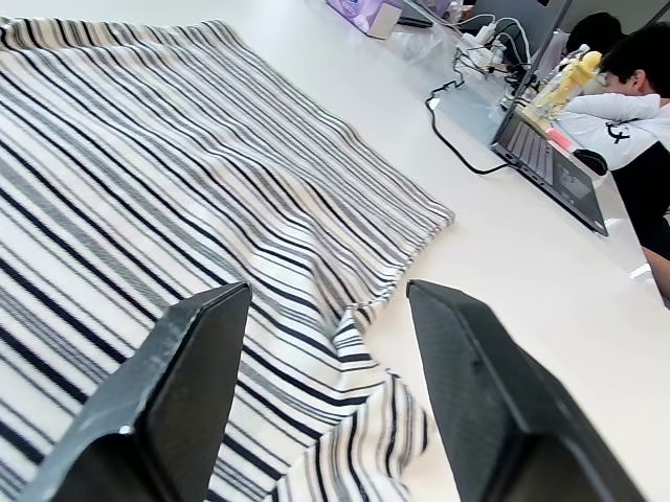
What's the depth of the laptop at 550,168 in this frame? Round it. Spell it out.
sixty-two centimetres
Estimate depth: the point at 30,112. Round it. Spell it out.
seventeen centimetres
how far apart the laptop at 550,168 and the point at 164,280
Round it. Spell it out.
seventy-one centimetres
Tell me the distance between the point at 399,191 and the point at 30,112. Round it. Spell it out.
twenty-seven centimetres
Quick one: the point at 32,111 nearer the lens than the point at 399,191?
yes
